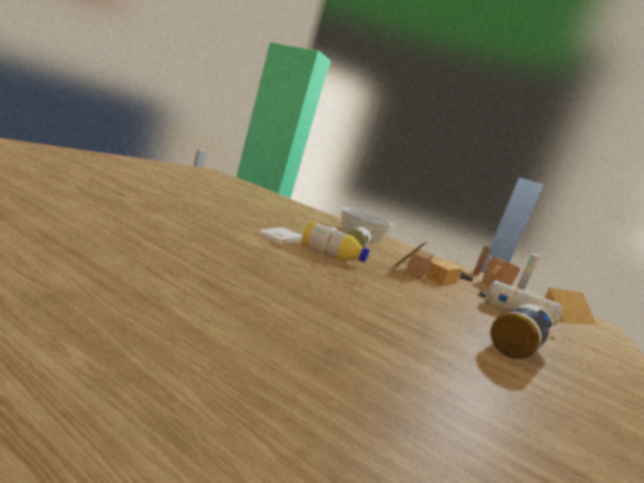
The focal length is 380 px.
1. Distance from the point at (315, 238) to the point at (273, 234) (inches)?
3.7 inches.
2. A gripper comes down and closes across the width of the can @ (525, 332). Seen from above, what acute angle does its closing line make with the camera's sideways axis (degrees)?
38°.
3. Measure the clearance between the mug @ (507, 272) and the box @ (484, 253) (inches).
1.5 inches.
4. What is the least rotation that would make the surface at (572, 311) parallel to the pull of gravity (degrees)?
47°.
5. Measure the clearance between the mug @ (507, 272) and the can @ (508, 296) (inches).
4.9 inches.
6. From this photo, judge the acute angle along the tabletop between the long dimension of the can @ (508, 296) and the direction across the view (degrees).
20°.
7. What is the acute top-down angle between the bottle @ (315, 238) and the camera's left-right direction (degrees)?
20°.
